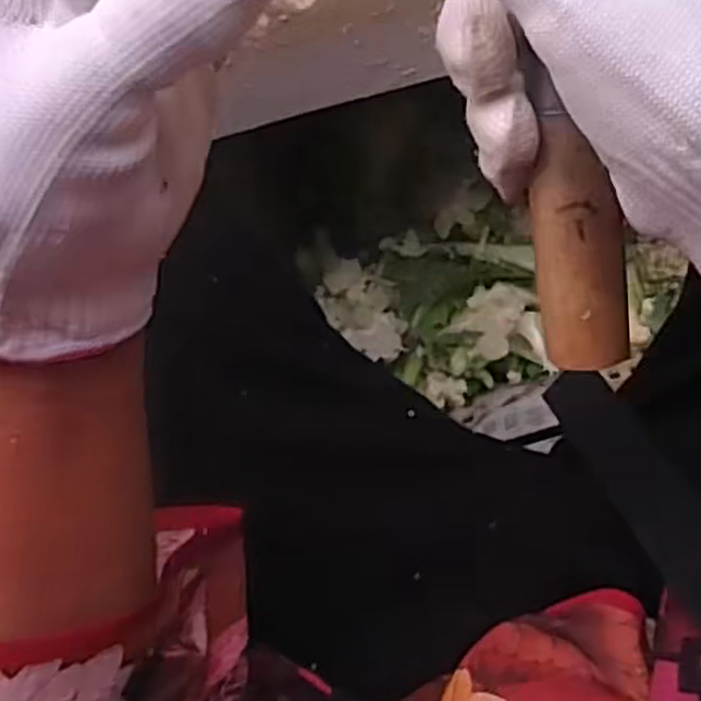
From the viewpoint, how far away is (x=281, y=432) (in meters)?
0.402

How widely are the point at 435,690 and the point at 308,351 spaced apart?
0.162 meters

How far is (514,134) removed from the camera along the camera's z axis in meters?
0.214

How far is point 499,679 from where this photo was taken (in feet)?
1.138

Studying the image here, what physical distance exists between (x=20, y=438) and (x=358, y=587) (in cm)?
18.0

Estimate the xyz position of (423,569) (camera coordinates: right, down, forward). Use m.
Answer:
(0.037, 0.094, 0.394)

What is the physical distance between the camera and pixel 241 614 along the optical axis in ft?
1.238

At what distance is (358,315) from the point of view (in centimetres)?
64.6

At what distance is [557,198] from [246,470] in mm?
215

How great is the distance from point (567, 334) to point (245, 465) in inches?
7.63

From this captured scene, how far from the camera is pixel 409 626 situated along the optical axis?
388 millimetres

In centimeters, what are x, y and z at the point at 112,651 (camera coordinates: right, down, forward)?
(-7.4, 9.4, 31.1)

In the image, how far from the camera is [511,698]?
0.342 m

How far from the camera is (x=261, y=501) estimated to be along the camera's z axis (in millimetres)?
389

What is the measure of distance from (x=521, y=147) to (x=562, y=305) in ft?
0.159

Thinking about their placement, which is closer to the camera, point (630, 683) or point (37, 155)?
point (37, 155)

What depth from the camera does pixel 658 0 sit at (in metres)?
0.175

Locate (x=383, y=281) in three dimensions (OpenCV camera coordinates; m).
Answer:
(0.030, -0.059, 0.660)
